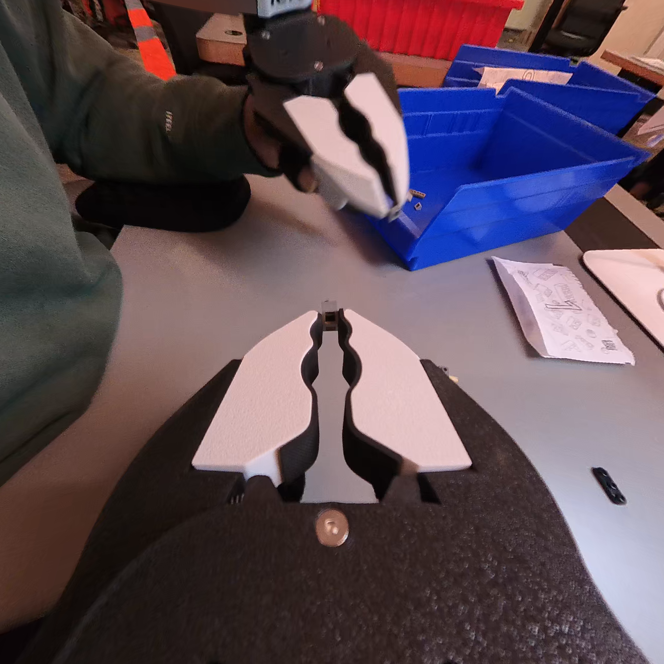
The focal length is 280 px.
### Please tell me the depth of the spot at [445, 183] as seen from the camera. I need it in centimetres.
42.7

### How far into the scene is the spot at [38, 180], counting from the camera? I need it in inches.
7.2

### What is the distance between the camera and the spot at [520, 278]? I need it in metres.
0.302

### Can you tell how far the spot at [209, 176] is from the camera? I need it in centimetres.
32.1

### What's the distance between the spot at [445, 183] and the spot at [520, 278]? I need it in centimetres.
21.2

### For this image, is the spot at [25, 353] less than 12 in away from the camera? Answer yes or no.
Yes

